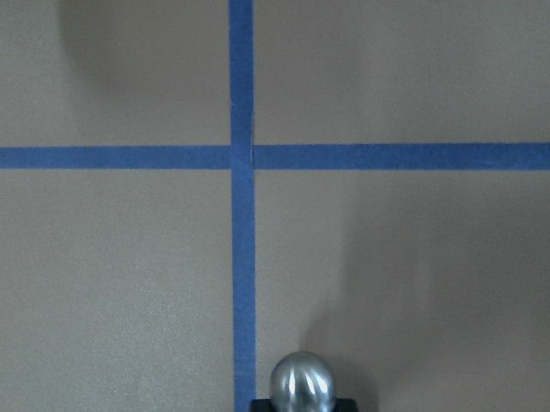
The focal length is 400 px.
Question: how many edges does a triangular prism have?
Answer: nine edges

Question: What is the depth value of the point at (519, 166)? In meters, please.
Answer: 0.145 m.

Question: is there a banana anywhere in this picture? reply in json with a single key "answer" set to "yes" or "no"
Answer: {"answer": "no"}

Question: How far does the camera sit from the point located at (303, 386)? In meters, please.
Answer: 0.145 m.

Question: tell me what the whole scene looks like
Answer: the camera is looking at a plain surface with strips of tape crossing each other on it. a shiny, rounded metallic thing pokes in at the bottom edge, with small dark bits on either side of it. there are some soft shadows on the surface too.

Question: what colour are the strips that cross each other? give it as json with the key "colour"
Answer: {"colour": "blue"}

